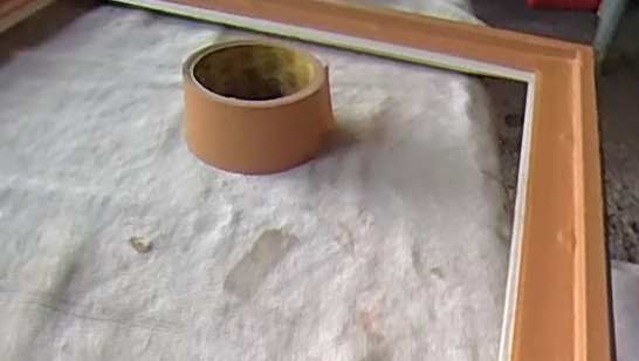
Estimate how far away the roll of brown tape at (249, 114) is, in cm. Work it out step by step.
Endpoints: (184, 108), (332, 108)
Real span ≈ 9.7 cm
Span in pixels = 332 − 184 = 148 px
Focal length ≈ 680 px
Distance = focal length × real span ÷ span in pixels = 680 × 9.7 ÷ 148 = 44.6 cm
